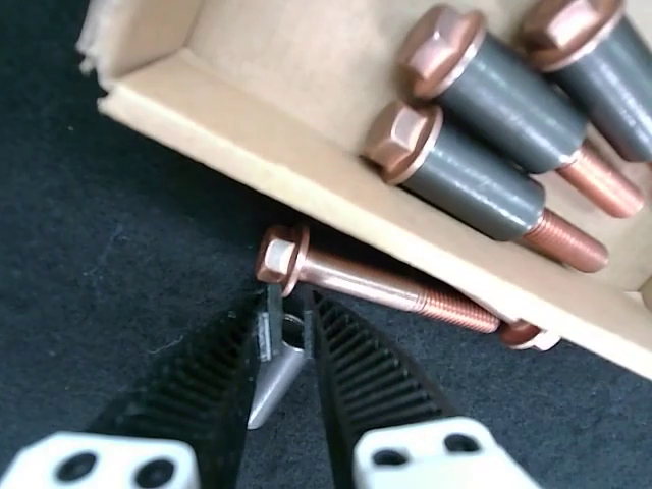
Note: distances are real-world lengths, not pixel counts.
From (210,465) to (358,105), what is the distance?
97 millimetres

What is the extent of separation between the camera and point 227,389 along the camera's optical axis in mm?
91

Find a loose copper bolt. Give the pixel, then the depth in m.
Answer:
(378, 285), 0.139 m

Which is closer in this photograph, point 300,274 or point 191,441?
point 191,441

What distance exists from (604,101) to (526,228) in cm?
3.8

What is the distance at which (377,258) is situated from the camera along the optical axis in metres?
0.15

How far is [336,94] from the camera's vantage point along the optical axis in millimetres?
129

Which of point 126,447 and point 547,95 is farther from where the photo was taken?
point 547,95

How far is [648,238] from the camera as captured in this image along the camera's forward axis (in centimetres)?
16.3

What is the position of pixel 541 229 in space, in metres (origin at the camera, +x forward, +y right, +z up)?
(0.138, 0.067, 0.002)

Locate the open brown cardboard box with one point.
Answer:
(306, 173)

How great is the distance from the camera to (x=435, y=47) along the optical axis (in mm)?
112

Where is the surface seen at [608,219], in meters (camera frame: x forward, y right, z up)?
(0.158, 0.100, 0.006)

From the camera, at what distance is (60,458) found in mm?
69

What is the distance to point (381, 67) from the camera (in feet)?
0.42

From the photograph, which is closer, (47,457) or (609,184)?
(47,457)

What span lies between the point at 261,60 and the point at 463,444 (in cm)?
10.2

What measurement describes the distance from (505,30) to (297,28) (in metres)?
0.06

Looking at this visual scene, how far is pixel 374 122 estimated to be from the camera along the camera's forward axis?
13.3cm
